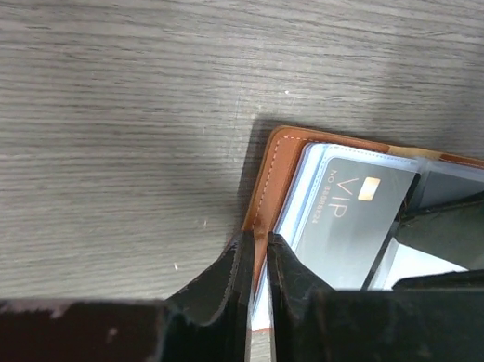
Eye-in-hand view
> How far are the gripper fingertips from the grey credit card marked VIP at x=360, y=196? Tell me briefly.
About 5.0 cm from the grey credit card marked VIP at x=360, y=196.
